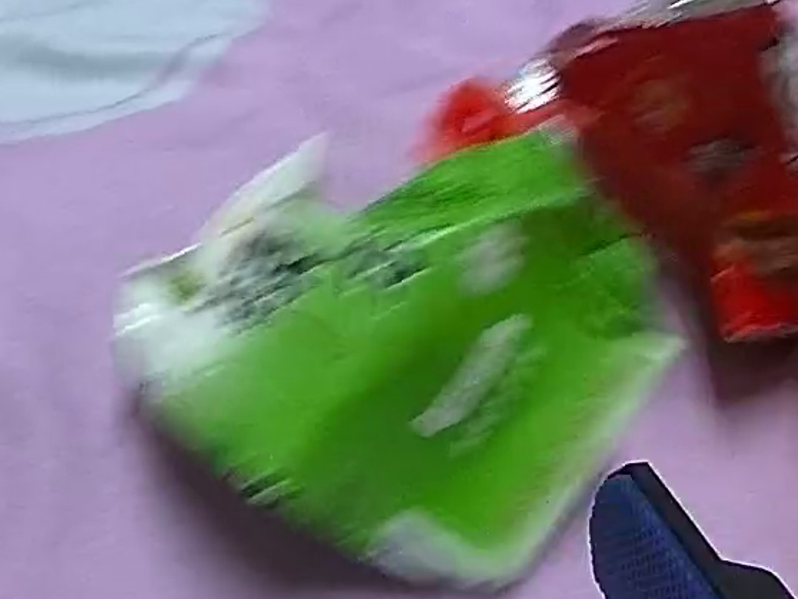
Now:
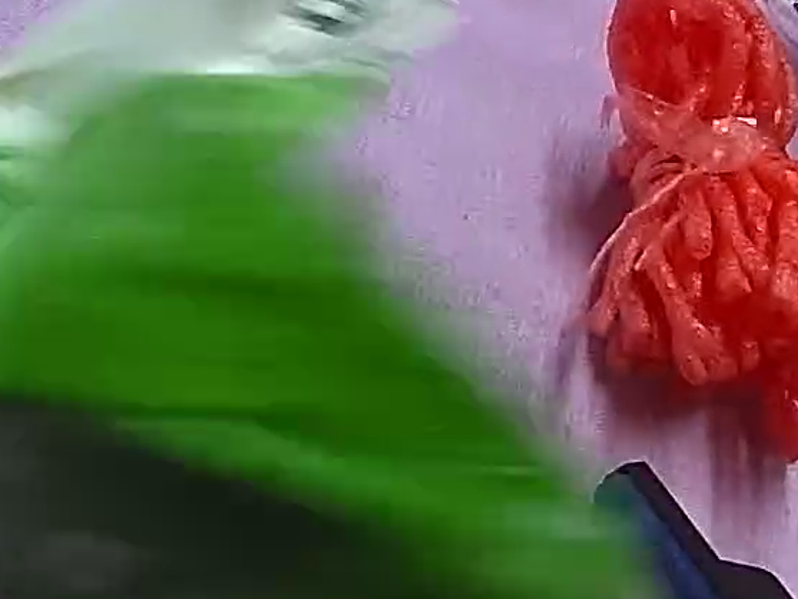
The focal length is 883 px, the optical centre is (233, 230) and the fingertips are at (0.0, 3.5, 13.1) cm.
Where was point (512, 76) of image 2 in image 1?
[333, 182]
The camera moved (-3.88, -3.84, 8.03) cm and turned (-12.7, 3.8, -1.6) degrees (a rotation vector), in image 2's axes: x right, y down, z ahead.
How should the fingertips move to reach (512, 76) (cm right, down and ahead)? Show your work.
Match in image 1: (333, 182)
Lens distortion: small
Corrected for the turn = (333, 182) rotated by (12.7, -3.8, 1.6) degrees = (281, -17)
Shift in x = 281 - 512 = -231 px
Pixels from centre = 281 - 233 = 48 px
Depth = (focal length * move right - pixels from centre * move ahead) / shift = (883 * (-3.88) - 48 * 8.03) / (-231) = (-3426.04 - 385.44) / (-231) = -3811.48 / (-231) = 16.5 cm
Right of the camera ≈ 5.5 cm
Down from the camera ≈ -3.0 cm
From the fingertips = (right, down, depth) - fingertips = (5.5, -3.0, 16.5) - (0.0, 3.5, 13.1) = (5.5, -6.5, 3.4) cm
Between the fingers? no
